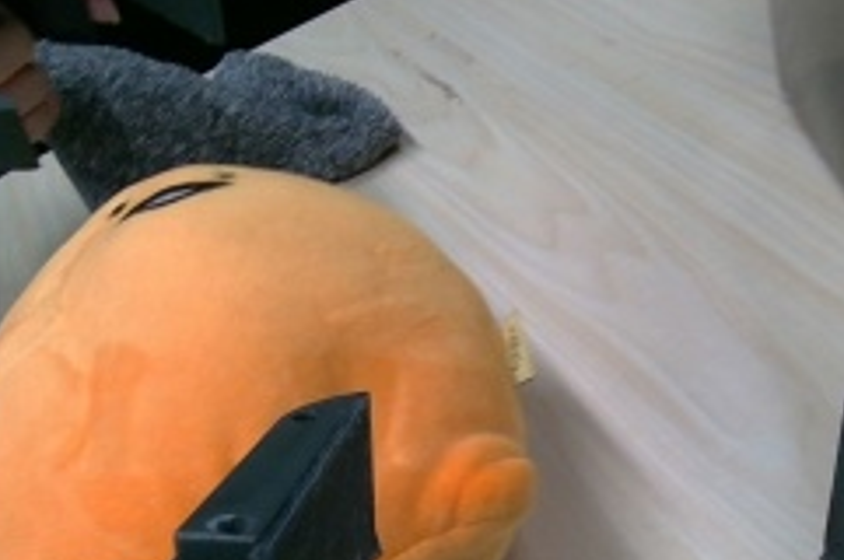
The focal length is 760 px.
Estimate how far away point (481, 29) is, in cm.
44.5
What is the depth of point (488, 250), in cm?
30.6
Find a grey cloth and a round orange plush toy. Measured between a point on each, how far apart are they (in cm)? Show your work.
Grey cloth: at (274, 117), depth ≈ 35.6 cm
Round orange plush toy: at (243, 295), depth ≈ 14.8 cm
Difference across the image ≈ 12.6 cm
Depth difference = 35.6 − 14.8 = 20.8 cm
Straight-line distance = √(difference across the image² + depth difference²) = √(12.6² + 20.8²) = 24.3 cm
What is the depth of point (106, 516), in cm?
13.1
